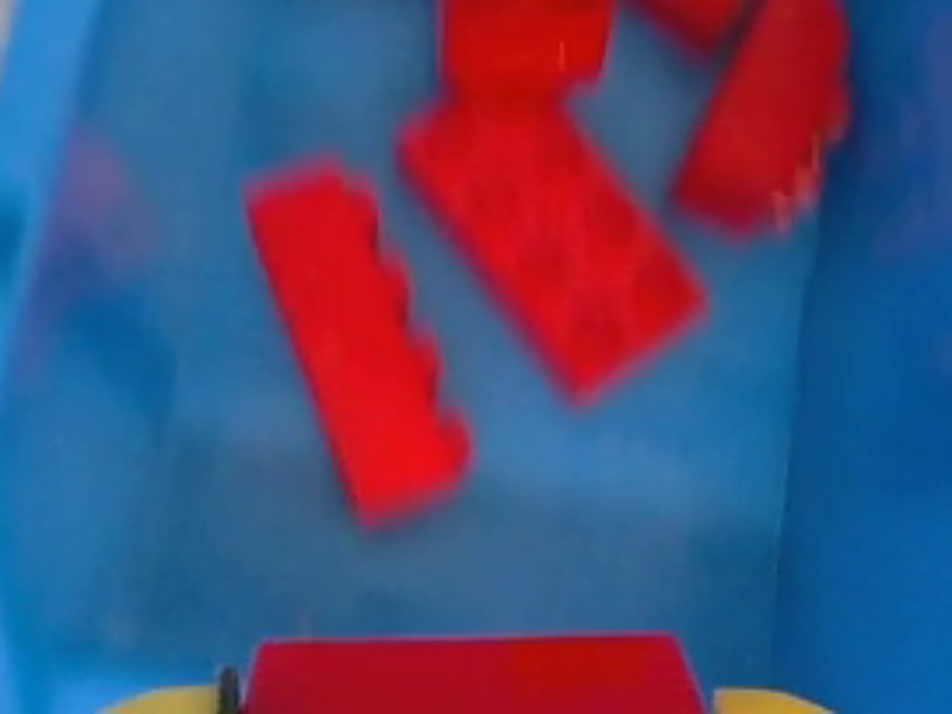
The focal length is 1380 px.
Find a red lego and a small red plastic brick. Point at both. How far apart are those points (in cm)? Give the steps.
Red lego: at (341, 299), depth ≈ 25.0 cm
Small red plastic brick: at (582, 267), depth ≈ 27.1 cm
Offset across the image ≈ 4.6 cm
Depth offset = 27.1 - 25.0 = 2.1 cm
Straight-line distance = √(offset across the image² + depth offset²) = √(4.6² + 2.1²) = 5.1 cm
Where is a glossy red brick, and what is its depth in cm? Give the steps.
Pixel: (754, 169)
Opposite edges: (729, 221), (838, 2)
Span in pixels = √((838 - 729)² + (221 - 2)²) = 245 px
True span ≈ 4.9 cm
Distance from the camera = focal length · true span / span in pixels = 1380 · 4.9 / 245 = 27.6 cm
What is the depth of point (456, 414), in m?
0.280
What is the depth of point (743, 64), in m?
0.271
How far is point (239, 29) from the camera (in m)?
0.284
